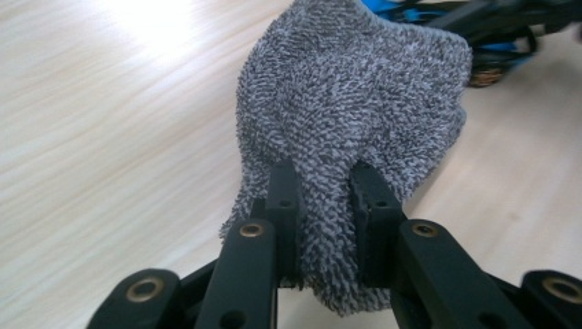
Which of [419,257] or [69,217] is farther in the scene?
[69,217]

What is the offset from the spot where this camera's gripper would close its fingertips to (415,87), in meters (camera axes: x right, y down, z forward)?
(0.040, -0.039, 0.006)

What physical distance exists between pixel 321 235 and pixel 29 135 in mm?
185

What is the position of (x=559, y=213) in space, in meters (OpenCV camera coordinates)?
(0.162, 0.029, 0.178)

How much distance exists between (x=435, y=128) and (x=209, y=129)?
0.127 metres

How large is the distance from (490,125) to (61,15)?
1.042ft

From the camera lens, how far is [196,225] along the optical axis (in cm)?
15.6

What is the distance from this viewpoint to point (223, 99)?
7.68 inches

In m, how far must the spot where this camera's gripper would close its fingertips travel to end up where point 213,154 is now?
0.085

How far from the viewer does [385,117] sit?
0.360 feet

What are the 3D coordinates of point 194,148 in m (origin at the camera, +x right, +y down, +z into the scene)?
(-0.058, -0.010, 0.177)

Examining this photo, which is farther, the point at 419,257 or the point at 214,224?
the point at 214,224

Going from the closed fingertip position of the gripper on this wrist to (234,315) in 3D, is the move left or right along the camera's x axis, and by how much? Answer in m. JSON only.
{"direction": "left", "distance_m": 0.019}

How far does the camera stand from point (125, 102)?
0.187 meters

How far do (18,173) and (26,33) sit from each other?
0.112m

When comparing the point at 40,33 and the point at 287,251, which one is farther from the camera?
the point at 40,33

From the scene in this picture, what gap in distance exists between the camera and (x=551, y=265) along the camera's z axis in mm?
163

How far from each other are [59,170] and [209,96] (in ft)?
0.308

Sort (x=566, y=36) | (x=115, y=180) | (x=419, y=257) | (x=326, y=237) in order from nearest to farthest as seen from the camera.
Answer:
(x=419, y=257) → (x=326, y=237) → (x=115, y=180) → (x=566, y=36)

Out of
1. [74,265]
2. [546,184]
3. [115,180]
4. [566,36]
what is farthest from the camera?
[566,36]

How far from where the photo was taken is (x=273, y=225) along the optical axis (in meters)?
0.074

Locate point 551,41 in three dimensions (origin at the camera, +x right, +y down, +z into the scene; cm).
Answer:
(22.2, -10.5, 25.3)

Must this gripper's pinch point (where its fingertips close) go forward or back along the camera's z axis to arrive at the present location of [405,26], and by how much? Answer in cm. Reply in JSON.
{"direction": "forward", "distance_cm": 2.5}

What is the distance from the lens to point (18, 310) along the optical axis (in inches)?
5.19

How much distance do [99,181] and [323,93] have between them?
0.132m

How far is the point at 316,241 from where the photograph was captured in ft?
0.274

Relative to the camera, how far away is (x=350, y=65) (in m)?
0.120
